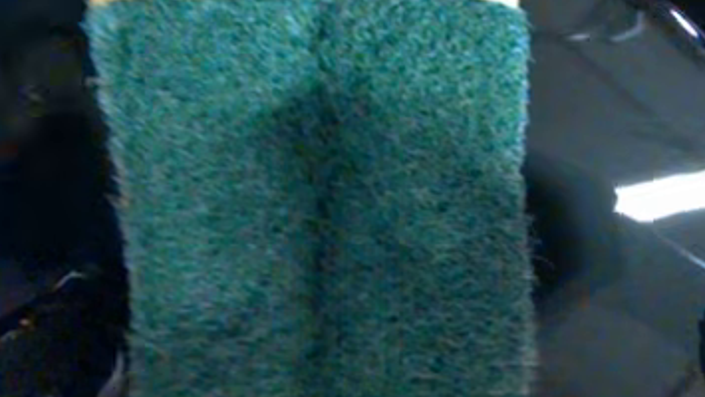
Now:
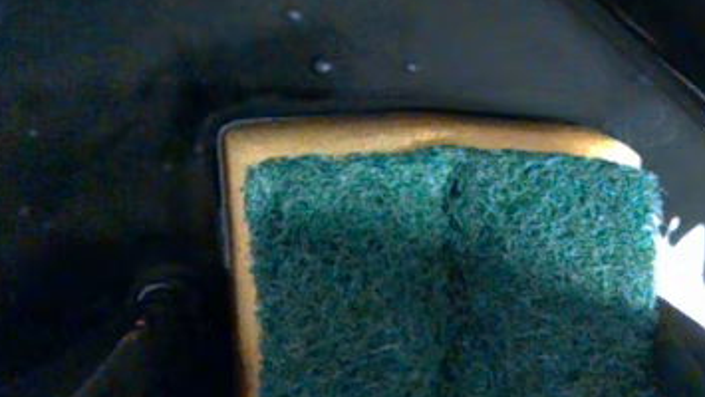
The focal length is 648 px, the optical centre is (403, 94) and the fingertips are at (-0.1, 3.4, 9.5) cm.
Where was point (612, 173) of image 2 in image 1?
[478, 8]
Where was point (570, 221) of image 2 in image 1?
[436, 56]
